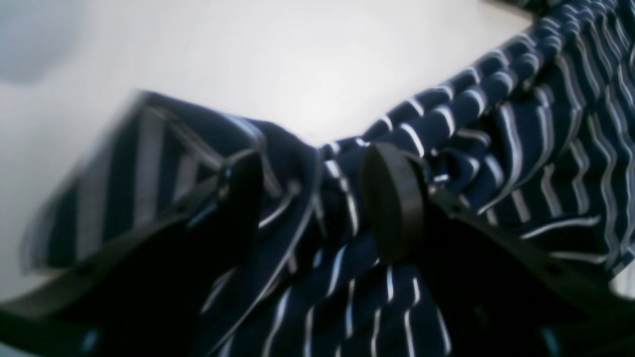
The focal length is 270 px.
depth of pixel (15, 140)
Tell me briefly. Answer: 16.2 centimeters, roughly.
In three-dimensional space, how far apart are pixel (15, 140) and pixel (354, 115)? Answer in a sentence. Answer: I'd say 21.6 centimeters.
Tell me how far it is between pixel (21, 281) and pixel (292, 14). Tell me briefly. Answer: About 24.5 centimeters.
